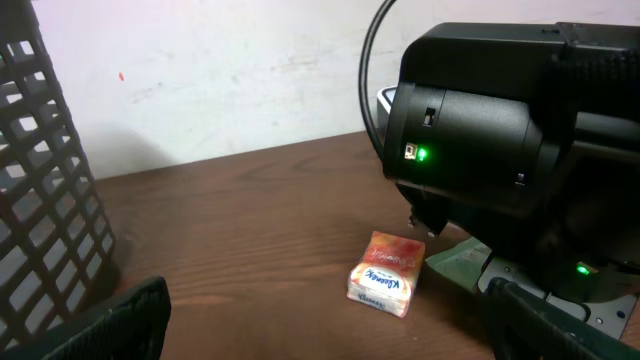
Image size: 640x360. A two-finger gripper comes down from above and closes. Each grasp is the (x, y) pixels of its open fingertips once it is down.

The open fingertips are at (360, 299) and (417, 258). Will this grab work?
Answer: No

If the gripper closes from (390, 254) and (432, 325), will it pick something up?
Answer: No

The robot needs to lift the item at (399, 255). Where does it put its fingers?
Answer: [[349, 265], [437, 288]]

